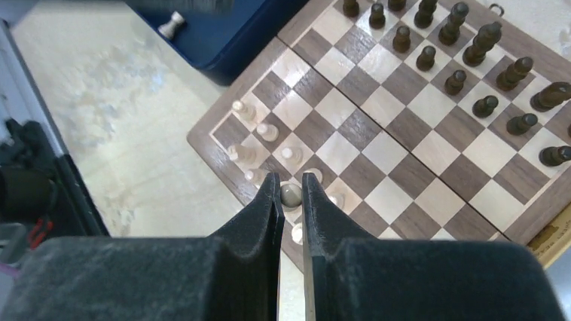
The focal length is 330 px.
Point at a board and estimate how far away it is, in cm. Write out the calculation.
Position in the image: (480, 159)
Endpoints: (403, 145), (509, 23)
Size in pixels = √((509 - 403)² + (145 - 23)²) = 162 px
Real size ≈ 14.1 cm
Depth = focal length · real size / size in pixels = 330 · 14.1 / 162 = 28.7 cm
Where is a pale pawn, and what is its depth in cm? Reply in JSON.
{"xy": [243, 109], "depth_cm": 31.0}
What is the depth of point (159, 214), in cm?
36.5
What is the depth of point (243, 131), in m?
0.328
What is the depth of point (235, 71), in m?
0.340
